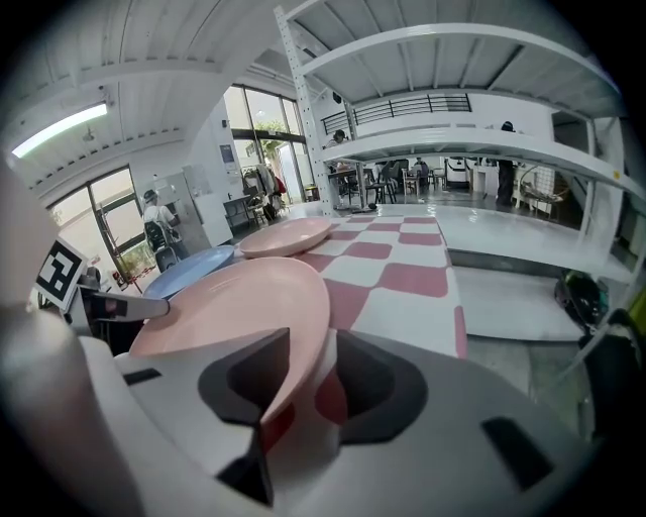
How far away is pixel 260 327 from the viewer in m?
0.15

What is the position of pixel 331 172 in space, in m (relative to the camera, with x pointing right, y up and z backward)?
(0.318, 1.689, -2.749)

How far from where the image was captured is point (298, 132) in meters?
5.05

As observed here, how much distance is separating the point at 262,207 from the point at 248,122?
8.987 feet

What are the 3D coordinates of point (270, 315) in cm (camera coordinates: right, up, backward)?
(-5.4, -6.8, -17.1)

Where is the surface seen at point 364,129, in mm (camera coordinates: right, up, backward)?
(1954, 5070, -4809)

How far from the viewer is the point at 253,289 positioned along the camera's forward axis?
217 millimetres

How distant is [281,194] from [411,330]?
15.156ft

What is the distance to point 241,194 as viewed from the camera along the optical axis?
3403 mm

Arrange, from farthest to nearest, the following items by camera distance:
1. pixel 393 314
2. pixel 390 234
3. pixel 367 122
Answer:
pixel 367 122 → pixel 390 234 → pixel 393 314

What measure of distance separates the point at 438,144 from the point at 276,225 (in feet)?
2.04

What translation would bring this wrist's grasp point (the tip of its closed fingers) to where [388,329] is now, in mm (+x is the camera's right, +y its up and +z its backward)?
(74, -12, -18)

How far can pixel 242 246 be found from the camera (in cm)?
36.8

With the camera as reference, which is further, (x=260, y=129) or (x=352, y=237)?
(x=260, y=129)

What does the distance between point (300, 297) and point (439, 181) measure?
6.18m

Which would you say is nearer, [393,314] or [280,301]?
[393,314]

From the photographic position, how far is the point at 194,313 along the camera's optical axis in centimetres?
18.4

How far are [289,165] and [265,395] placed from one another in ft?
20.36

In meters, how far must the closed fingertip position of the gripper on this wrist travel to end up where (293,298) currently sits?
0.08

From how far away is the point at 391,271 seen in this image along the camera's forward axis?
20.1 cm

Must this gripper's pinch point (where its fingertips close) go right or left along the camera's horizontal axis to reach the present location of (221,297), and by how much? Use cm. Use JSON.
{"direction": "left", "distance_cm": 13.9}

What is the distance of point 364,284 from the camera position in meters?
0.19

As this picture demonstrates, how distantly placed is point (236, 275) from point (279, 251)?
0.09m

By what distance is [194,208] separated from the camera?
2.31m

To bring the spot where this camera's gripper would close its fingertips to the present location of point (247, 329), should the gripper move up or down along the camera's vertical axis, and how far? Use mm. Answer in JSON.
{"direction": "down", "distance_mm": 28}

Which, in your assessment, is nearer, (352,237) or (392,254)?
(392,254)

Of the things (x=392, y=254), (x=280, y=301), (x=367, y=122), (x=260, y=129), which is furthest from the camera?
(x=367, y=122)
